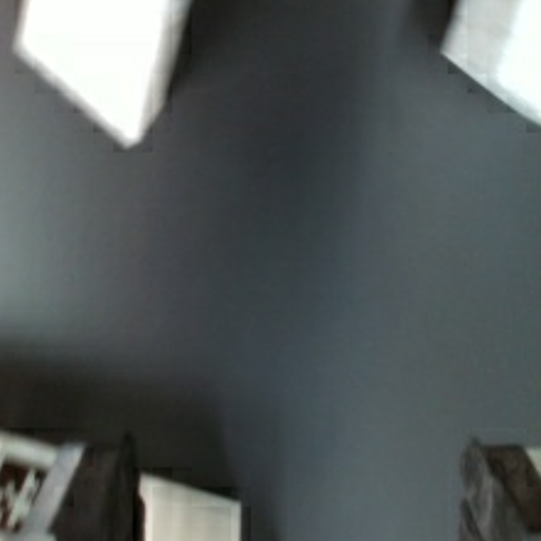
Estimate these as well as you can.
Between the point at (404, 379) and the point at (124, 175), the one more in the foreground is the point at (124, 175).
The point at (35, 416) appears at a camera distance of 15 centimeters.
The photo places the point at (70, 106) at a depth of 13 centimeters.
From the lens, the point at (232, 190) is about 14 centimeters away.
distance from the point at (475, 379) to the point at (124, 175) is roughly 14 centimeters
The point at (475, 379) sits 16 centimeters from the camera.
